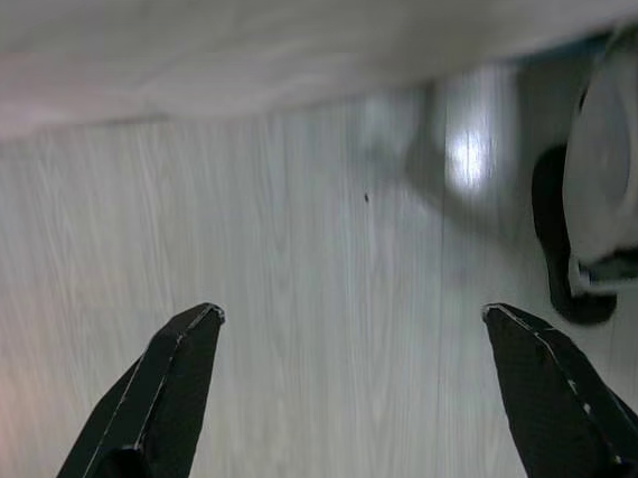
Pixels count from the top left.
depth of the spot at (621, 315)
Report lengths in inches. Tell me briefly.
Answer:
Its depth is about 20 in.
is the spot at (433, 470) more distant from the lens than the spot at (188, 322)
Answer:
yes
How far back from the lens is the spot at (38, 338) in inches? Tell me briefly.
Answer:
It's 29 in away.
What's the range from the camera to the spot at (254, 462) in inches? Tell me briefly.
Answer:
27 in or so.
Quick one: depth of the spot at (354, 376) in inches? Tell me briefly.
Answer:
Maybe 24 in.
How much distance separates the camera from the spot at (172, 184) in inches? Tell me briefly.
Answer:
About 24 in from the camera.
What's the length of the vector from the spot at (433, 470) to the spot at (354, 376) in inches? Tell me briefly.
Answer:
Best guess: 7 in.
